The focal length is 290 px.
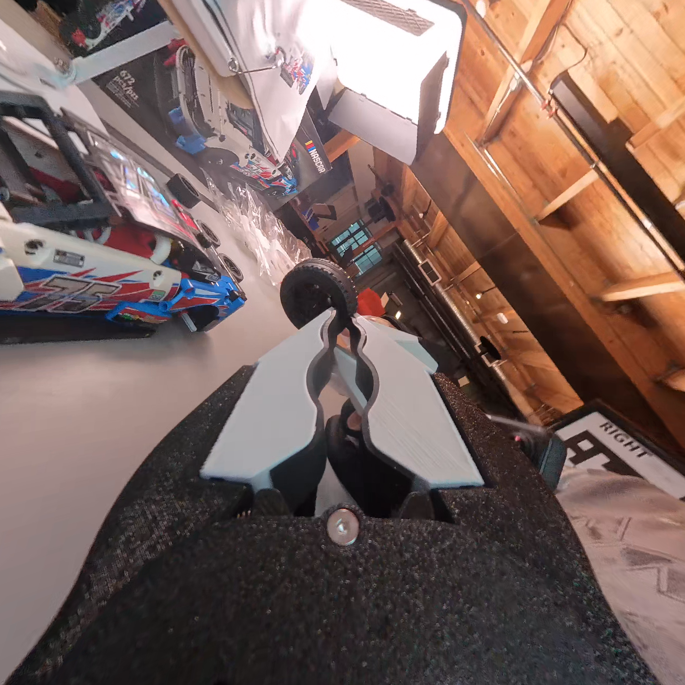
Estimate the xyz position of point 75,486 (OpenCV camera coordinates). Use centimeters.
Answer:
(-11.1, 6.0, 12.0)

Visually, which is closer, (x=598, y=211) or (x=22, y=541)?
(x=22, y=541)

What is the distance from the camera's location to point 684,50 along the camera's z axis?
1.84 meters

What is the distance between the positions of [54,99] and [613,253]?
178.08 inches

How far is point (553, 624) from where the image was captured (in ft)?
0.14

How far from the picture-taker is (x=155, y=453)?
68 millimetres

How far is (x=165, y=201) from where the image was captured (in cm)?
19.1

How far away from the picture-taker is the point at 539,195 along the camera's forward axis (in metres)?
3.61

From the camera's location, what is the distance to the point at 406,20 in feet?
1.31

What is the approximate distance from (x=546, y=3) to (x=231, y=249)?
3.31 metres

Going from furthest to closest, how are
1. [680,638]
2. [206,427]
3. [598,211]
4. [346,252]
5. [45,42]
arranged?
[346,252], [598,211], [45,42], [680,638], [206,427]

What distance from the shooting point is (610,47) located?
2.17m

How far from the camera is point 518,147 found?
11.508ft

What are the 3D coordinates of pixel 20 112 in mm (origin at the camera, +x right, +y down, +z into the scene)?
(-151, -107, 134)

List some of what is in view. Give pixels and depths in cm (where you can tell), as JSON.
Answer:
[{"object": "small black toy wheel", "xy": [319, 293], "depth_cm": 14.9}, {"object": "dark set box", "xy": [222, 122], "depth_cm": 51.9}, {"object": "grey table", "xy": [92, 407], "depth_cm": 14.4}, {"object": "clear plastic bag", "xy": [259, 229]}]

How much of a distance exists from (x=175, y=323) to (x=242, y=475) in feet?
0.72

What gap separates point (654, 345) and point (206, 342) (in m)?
5.05

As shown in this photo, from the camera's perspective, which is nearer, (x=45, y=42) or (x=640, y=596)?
(x=640, y=596)
